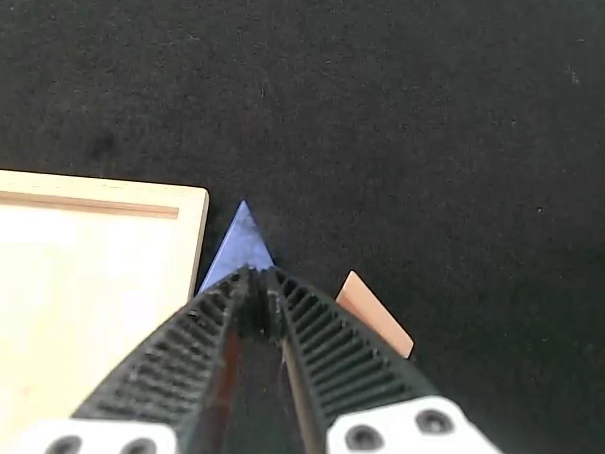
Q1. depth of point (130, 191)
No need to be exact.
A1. I'd say 8 inches.

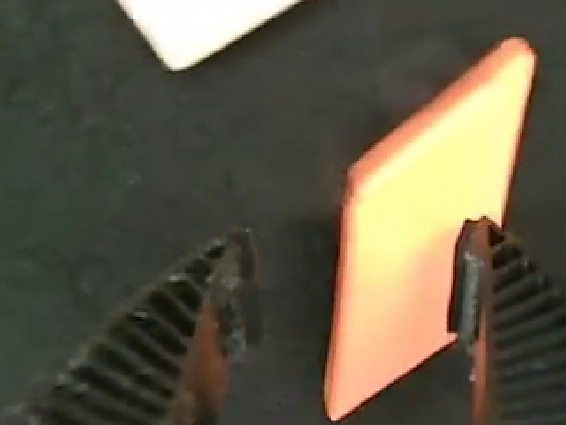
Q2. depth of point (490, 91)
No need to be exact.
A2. I'd say 5 inches.

